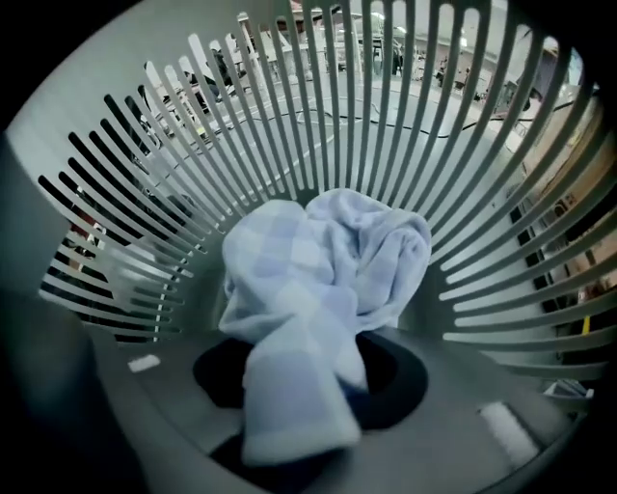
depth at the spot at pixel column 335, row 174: 15.5 centimetres
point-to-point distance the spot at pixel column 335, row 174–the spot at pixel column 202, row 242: 18.8 centimetres
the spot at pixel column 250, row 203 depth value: 18.3 centimetres
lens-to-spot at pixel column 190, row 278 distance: 16.3 centimetres
